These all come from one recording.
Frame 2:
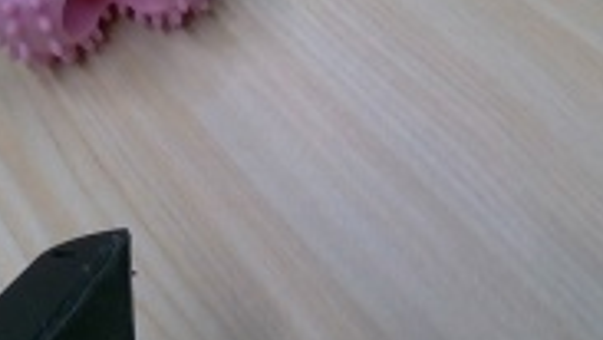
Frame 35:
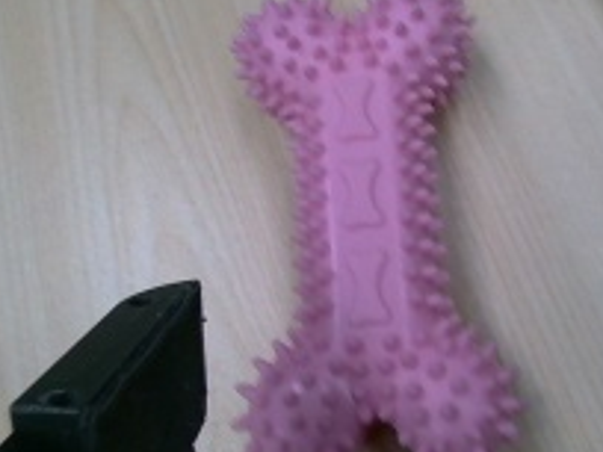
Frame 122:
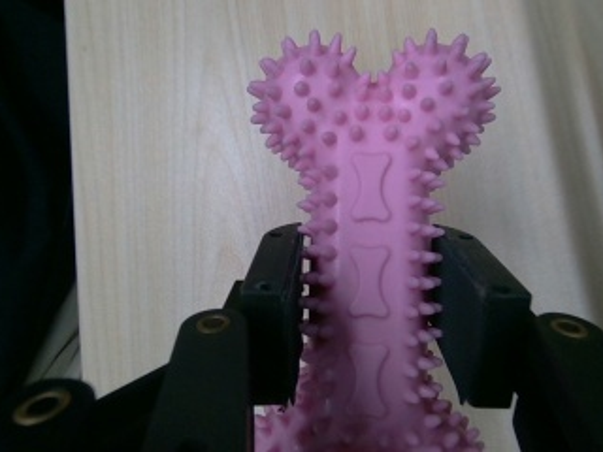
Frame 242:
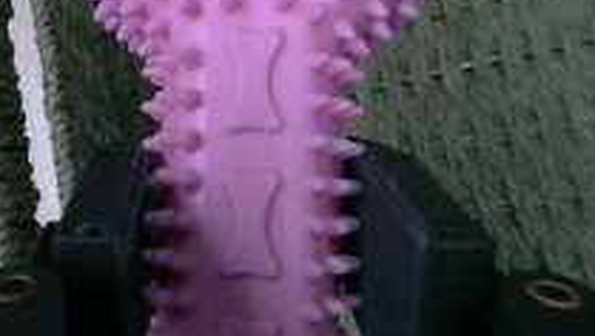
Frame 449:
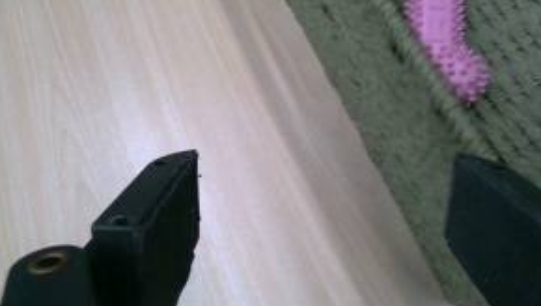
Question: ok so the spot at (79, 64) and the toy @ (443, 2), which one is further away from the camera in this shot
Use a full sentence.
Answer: Of the spot at (79, 64) and the toy @ (443, 2), the one farther from the camera is the spot at (79, 64).

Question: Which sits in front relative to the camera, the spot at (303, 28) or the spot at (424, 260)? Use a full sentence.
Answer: Out of the spot at (303, 28) and the spot at (424, 260), closest to the camera is the spot at (424, 260).

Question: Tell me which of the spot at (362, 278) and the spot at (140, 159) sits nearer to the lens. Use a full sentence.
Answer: In this photo, of the spot at (362, 278) and the spot at (140, 159), the one closer to the camera is the spot at (362, 278).

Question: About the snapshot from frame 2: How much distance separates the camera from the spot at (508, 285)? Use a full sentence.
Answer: From the lens, the spot at (508, 285) is about 13.9 cm away.

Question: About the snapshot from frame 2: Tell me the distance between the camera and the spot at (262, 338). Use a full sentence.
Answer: In camera coordinates, the spot at (262, 338) has a depth of 13.8 cm.

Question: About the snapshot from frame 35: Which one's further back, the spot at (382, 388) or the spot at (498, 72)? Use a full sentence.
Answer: Checking the spot at (382, 388) against the spot at (498, 72), the farther from the camera turns out to be the spot at (498, 72).

